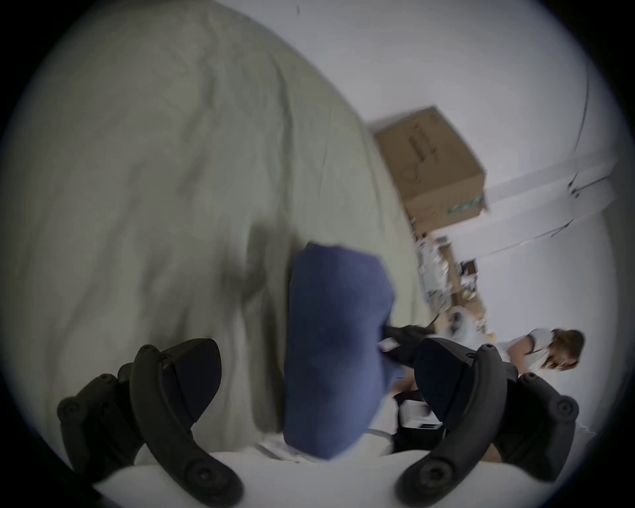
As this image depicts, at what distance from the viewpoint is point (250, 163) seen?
0.164m

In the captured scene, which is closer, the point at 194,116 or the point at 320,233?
the point at 194,116

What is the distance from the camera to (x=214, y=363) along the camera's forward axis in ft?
0.240

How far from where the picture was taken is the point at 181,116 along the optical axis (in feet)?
0.354

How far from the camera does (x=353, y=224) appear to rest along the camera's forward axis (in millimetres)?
309

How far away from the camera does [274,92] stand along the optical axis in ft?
0.781

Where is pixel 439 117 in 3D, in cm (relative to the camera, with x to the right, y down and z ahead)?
(74.6, -84.0, 79.0)

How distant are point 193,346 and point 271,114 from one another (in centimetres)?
28.1

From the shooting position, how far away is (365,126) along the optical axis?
0.979 m

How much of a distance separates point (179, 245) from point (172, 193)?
39 mm

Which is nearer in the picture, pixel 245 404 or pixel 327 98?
pixel 245 404

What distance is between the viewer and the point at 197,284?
101mm

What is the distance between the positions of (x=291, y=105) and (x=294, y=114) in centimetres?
3.0

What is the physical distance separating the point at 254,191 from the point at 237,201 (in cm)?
2.3

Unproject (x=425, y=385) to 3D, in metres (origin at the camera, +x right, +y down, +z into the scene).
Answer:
(0.054, 0.066, 0.069)

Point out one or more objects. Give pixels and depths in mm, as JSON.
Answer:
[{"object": "cardboard box", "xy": [432, 166], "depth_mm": 795}]

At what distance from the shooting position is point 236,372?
101mm

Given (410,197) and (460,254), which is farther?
(460,254)
